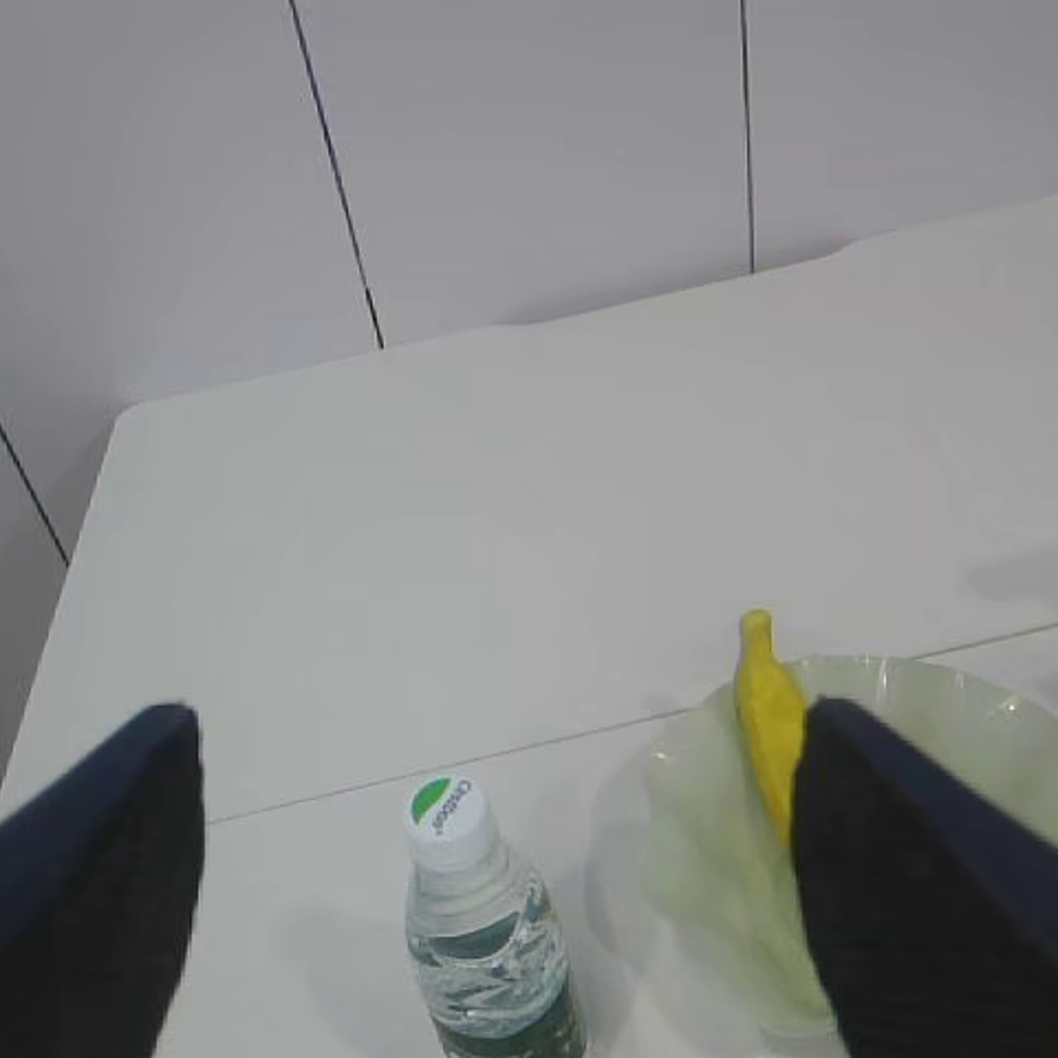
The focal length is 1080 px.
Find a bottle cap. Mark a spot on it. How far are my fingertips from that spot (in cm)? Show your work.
Where the fingertips would meet: pixel (496, 779), depth ≈ 12.0 cm
Bottle cap: pixel (452, 832), depth ≈ 37.9 cm
Ahead = object depth - fingertip depth = 37.9 - 12.0 = 25.9 cm
Right of the fingertips ≈ -1.0 cm
Down from the fingertips ≈ 8.6 cm
Straight-line distance = √(ahead² + right² + down²) = √(25.9² + (-1.0)² + 8.6²) = 27.3 cm
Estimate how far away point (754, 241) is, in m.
1.12
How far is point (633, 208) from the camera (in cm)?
108.6
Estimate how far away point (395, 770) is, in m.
0.65
